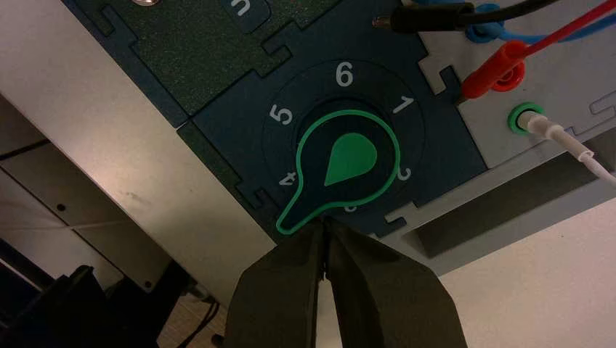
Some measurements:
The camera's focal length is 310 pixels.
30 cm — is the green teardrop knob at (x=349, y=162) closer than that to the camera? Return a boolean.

true

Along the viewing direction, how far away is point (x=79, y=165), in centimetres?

approximately 25.1 cm

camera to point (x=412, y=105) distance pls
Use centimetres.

approximately 13.2 cm

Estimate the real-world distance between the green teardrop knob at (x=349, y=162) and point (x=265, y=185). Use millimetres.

approximately 49 mm

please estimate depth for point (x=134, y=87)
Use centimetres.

approximately 22.2 cm

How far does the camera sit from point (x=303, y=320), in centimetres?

approximately 6.9 cm

